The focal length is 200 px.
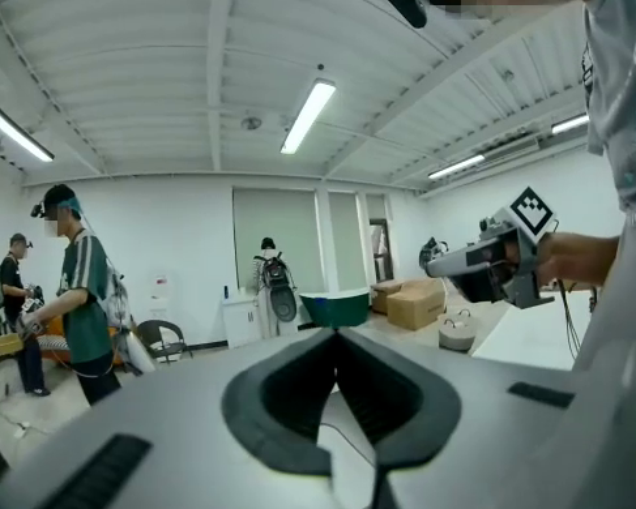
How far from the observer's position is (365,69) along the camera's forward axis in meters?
1.306

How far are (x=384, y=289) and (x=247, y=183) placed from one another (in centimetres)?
299.4

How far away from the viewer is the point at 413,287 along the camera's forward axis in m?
2.971

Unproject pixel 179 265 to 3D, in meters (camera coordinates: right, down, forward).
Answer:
(-2.020, 0.194, 2.597)

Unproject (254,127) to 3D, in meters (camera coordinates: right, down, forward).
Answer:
(-0.620, -1.176, 1.584)

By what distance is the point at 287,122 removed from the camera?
68.04 inches

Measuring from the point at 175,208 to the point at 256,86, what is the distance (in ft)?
7.035

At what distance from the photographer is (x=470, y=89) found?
1.375 metres

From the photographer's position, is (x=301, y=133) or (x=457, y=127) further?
(x=457, y=127)

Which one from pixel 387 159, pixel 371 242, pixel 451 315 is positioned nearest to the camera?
pixel 451 315

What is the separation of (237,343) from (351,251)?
2633 mm

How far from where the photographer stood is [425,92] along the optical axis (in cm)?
138.6

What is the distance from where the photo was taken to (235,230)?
3.080m

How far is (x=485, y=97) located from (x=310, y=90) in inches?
85.49

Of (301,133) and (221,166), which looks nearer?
(301,133)

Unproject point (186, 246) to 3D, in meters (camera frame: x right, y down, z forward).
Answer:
(-1.960, -0.094, 2.660)

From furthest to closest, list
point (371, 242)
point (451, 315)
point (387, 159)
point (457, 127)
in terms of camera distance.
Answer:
point (371, 242) → point (387, 159) → point (457, 127) → point (451, 315)

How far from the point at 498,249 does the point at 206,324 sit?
10.862 ft

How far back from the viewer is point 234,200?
308.9cm

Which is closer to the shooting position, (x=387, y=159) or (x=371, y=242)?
(x=387, y=159)

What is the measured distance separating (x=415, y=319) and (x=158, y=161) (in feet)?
14.352

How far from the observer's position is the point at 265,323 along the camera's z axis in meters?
2.441

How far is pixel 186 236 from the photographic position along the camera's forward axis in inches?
104.96
